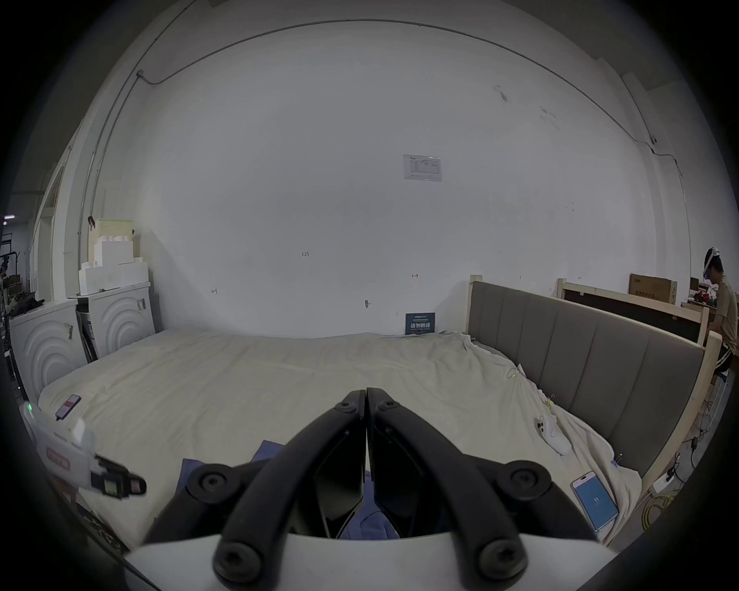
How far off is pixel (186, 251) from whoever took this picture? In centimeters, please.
Looks like 112.2 cm.
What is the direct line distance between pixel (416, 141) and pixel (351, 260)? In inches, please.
My estimate is 32.2 in.
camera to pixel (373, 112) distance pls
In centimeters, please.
102.8 cm from the camera.
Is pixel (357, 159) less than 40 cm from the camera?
no
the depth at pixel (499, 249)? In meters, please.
Roughly 1.190 m from the viewpoint.
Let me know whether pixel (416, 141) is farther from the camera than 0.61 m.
yes
